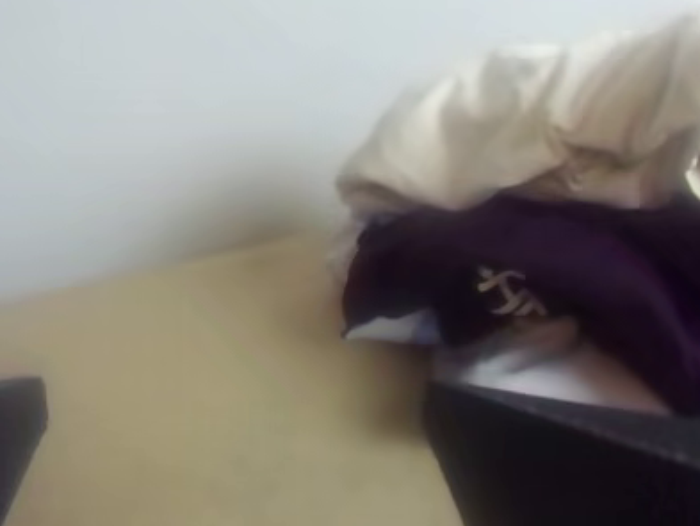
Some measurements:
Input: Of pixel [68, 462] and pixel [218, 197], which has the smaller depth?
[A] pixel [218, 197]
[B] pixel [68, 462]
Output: B
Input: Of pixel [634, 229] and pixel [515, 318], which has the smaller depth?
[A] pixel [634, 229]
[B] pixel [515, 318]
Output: A
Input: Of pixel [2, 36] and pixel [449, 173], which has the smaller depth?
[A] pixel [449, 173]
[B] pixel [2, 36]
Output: A
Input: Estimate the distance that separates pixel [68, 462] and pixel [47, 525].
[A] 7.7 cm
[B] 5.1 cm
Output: B
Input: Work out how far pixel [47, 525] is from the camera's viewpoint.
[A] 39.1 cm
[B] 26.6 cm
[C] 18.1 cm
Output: B
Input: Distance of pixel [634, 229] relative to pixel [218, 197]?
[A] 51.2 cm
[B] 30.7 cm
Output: A
